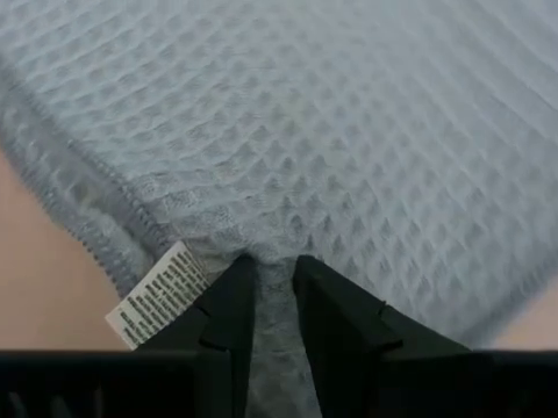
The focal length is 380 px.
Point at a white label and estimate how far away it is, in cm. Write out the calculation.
Position in the image: (156, 296)
Edges: (120, 336), (197, 259)
Apparent size = sqrt((197 - 120)**2 + (336 - 259)**2) = 109 px
Physical size ~ 3.2 cm
Distance from the camera = focal length * physical size / apparent size = 380 * 3.2 / 109 = 11.2 cm
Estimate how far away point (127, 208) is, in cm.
12.2
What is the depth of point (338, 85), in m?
0.134
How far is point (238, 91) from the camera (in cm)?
13.1
